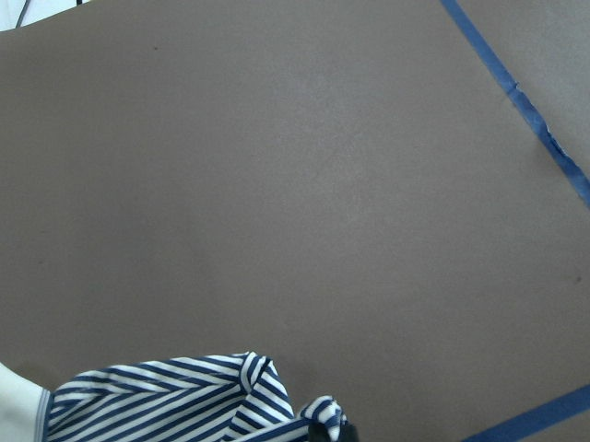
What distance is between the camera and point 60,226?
28.1cm

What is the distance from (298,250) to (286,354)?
0.196ft

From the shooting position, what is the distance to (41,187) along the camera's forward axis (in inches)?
11.56

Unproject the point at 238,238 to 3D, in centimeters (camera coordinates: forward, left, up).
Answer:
(26.3, 3.6, -1.2)

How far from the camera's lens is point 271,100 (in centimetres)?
29.9

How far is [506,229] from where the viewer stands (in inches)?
9.70

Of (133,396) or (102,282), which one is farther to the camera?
(102,282)

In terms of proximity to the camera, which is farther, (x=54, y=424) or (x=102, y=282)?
(x=102, y=282)

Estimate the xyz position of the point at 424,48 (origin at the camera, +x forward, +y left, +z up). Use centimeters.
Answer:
(30.0, -9.0, 12.1)

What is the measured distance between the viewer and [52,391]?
243mm

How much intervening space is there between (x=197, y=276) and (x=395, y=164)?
14.1 centimetres

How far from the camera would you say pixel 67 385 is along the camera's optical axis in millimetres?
235

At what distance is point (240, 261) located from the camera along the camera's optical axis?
0.257 m

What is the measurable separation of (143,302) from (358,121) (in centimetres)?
17.9

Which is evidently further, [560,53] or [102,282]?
[560,53]

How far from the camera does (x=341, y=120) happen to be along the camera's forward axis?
28.6 cm

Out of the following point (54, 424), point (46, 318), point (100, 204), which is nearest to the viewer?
point (54, 424)

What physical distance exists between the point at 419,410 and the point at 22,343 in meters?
0.232

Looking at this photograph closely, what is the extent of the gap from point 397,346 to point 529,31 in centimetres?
23.6

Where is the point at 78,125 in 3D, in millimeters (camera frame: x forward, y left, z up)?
(309, 158, 68)

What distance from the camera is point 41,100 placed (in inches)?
12.68

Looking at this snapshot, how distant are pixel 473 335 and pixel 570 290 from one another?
59 millimetres

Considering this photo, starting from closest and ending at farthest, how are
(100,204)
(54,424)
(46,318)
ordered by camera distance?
(54,424), (46,318), (100,204)
